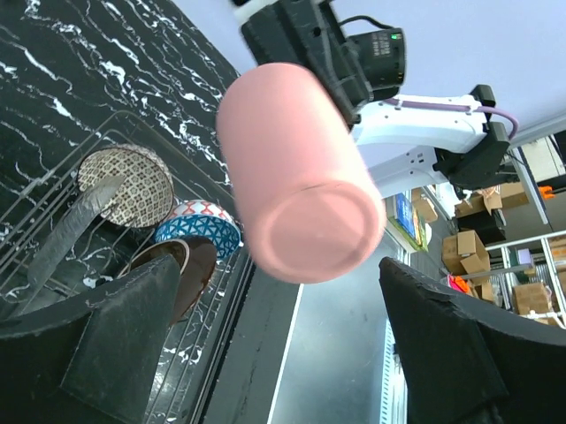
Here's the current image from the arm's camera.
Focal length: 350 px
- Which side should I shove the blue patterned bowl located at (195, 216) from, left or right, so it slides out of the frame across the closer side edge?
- Right
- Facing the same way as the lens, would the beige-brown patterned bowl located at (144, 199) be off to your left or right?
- Left
